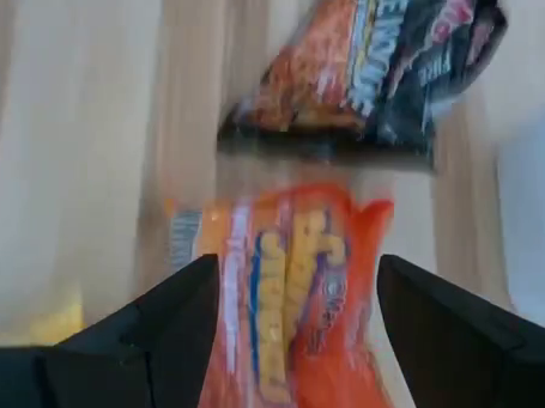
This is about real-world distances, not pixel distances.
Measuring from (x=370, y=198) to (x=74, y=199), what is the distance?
169mm

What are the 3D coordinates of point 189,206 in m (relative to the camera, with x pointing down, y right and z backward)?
(0.001, -0.047, -0.220)

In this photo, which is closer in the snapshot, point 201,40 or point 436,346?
point 436,346

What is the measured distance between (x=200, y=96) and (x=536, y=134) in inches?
7.16

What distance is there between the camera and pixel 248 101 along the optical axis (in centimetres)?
23.5

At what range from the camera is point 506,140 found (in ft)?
0.739

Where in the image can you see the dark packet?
(368, 66)

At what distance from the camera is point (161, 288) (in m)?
0.081

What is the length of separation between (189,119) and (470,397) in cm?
20.2

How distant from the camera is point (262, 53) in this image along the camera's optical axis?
24.2 centimetres

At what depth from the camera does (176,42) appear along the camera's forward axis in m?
0.239

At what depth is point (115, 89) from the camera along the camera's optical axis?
23.0 cm

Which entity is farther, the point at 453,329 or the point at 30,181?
the point at 30,181

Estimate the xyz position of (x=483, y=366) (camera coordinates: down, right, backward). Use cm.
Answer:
(2.6, 3.4, -6.3)

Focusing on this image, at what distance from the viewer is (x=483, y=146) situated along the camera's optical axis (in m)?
0.242

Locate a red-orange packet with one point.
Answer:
[289,292]

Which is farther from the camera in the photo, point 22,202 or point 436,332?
point 22,202

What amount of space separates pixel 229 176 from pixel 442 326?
0.166 metres

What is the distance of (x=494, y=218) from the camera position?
232 mm
